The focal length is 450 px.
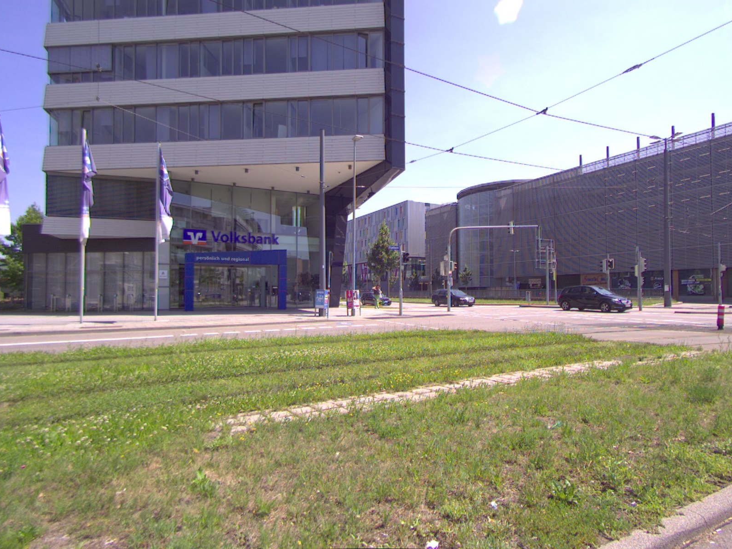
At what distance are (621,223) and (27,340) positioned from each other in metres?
80.3

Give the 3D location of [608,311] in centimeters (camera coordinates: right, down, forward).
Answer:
(1302, 190, 2386)

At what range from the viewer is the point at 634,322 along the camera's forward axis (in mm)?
17030

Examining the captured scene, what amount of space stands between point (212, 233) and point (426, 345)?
79.9 feet

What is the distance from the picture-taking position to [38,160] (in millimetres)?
27705

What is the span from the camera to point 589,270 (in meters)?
78.7

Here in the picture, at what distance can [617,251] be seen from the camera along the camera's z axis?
73848mm

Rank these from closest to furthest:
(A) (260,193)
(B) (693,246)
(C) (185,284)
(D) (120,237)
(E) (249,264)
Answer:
1. (C) (185,284)
2. (D) (120,237)
3. (A) (260,193)
4. (E) (249,264)
5. (B) (693,246)

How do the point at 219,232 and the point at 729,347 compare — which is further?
the point at 219,232

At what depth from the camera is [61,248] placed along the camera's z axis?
30340 mm

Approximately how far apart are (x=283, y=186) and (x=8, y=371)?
26223mm

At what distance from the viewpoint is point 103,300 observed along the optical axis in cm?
3043

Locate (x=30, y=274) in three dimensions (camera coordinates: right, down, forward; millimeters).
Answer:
(-22674, -15, 31121)

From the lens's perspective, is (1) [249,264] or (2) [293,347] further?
(1) [249,264]

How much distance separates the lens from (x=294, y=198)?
111 ft

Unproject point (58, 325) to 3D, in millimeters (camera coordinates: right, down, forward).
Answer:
(-10113, 1626, 15106)

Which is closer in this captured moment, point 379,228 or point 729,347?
point 729,347

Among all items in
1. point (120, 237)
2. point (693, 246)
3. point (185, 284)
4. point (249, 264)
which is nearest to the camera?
point (185, 284)

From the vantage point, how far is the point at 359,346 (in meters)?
9.86

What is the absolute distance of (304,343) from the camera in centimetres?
1114

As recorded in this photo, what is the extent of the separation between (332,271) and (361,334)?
19.6 meters

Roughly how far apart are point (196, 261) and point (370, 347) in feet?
78.5

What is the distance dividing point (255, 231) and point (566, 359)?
89.0 feet
